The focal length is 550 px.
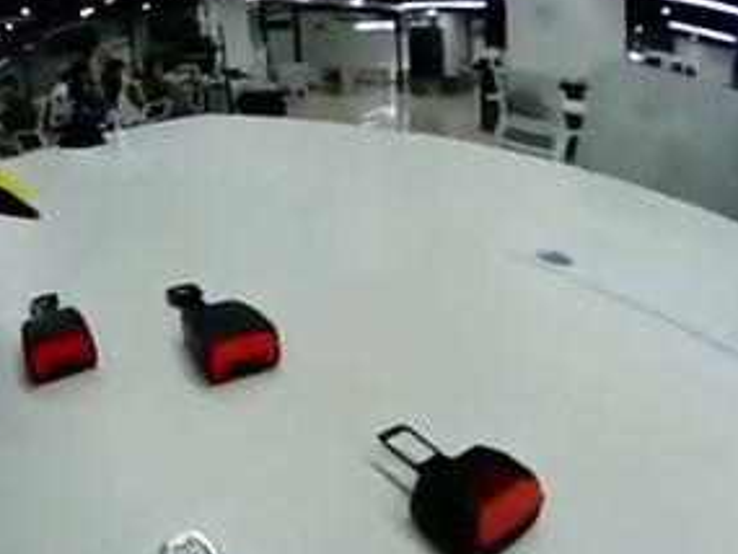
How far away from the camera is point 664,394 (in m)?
0.344

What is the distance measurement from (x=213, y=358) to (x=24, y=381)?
0.141m

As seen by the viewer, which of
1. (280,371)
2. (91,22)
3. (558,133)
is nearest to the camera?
(280,371)

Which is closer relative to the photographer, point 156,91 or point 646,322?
point 646,322

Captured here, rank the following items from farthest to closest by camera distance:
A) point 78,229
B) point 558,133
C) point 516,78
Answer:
point 516,78, point 558,133, point 78,229

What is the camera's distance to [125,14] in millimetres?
5588

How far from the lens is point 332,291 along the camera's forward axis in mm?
459

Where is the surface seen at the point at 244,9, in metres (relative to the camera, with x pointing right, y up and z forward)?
(-1.238, 3.234, 5.867)

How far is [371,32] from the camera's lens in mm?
5987

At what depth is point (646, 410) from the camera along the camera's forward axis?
1.072ft

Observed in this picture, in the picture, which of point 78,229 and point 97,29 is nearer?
point 78,229

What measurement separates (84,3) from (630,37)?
582.9 cm

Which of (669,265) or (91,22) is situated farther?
(91,22)

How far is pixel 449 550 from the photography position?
21.1 cm

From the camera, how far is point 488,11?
17.847ft

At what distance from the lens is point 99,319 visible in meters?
0.403

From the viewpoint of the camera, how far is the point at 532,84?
3.100m

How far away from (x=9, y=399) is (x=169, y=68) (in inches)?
243.74

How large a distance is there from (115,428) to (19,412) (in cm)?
7.4

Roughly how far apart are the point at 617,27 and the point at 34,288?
535.1 cm

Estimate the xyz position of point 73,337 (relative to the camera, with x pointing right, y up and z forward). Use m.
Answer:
(-0.193, -0.036, 0.323)

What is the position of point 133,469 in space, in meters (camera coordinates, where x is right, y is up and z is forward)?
(-0.119, -0.098, 0.248)

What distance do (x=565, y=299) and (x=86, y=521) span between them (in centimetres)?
41.9
